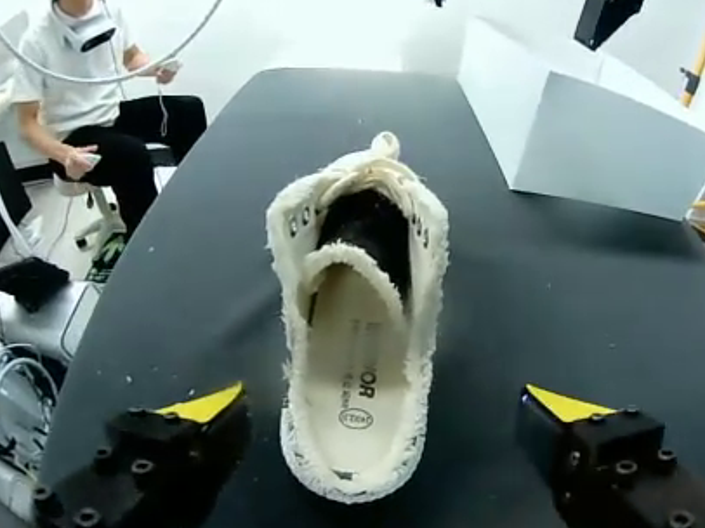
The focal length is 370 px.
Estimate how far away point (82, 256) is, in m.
1.180
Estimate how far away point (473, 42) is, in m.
0.511
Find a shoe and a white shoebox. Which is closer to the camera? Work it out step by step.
Shoe: pixel (356, 230), depth ≈ 20.1 cm
White shoebox: pixel (577, 125), depth ≈ 31.3 cm
Depths: 20.1 < 31.3
Closer to the camera: shoe
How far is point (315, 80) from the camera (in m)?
0.561
